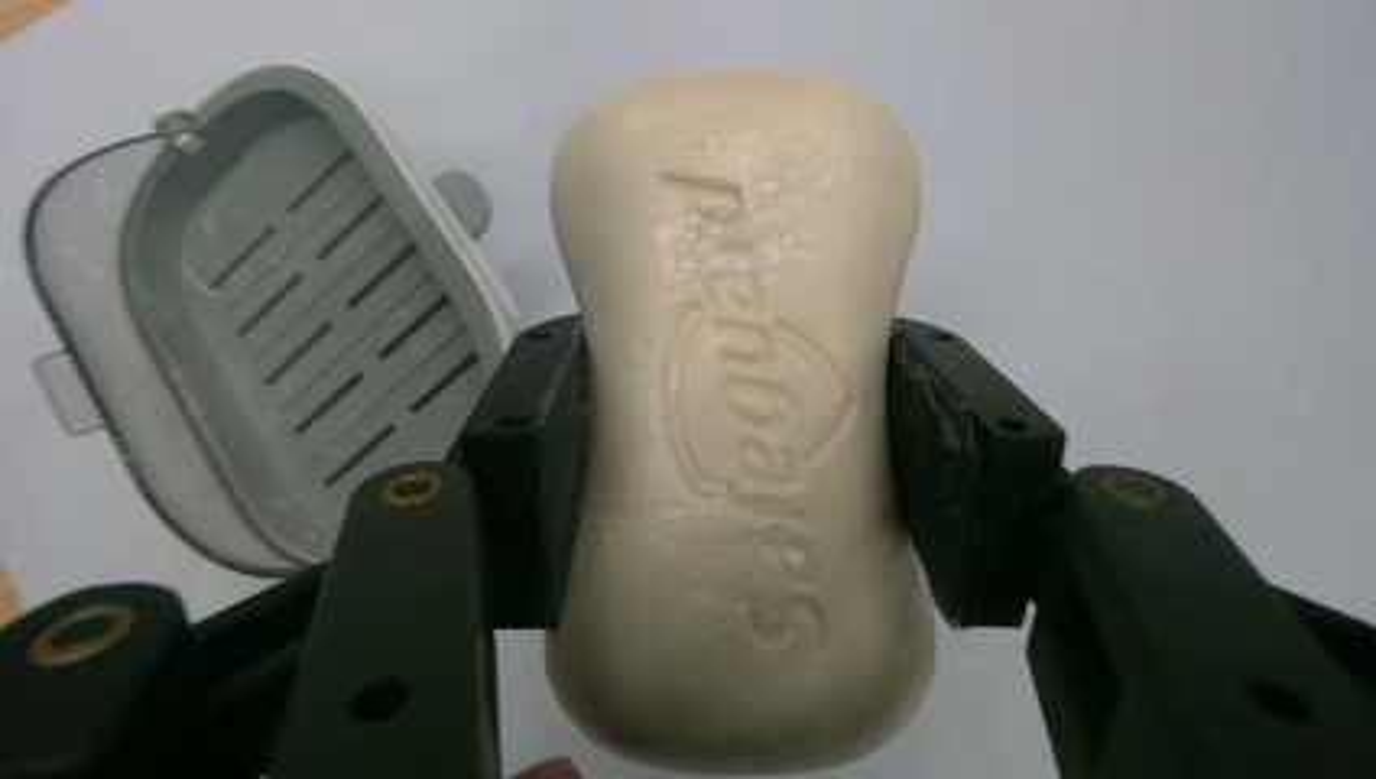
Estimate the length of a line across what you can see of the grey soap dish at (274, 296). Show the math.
Real size ≈ 8.3 cm
Edges: (115, 434), (409, 174)
Size in the image = sqrt((409 - 115)^2 + (434 - 174)^2) = 392 px
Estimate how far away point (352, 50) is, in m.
0.228
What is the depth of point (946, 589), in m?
0.081
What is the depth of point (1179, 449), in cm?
19.7
